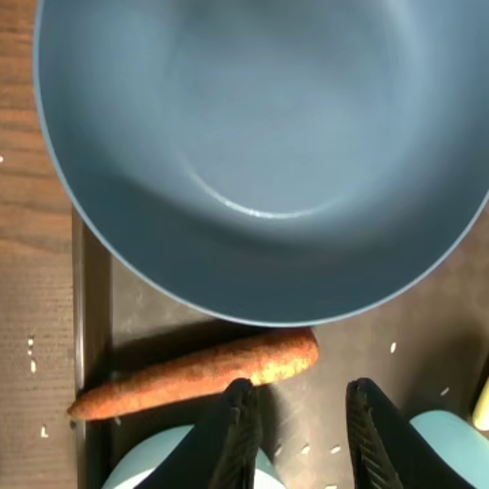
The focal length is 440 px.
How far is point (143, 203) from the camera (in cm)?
20.7
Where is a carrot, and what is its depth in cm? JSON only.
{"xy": [269, 357], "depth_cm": 23.1}
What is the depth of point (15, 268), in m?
0.218
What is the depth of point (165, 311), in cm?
23.8
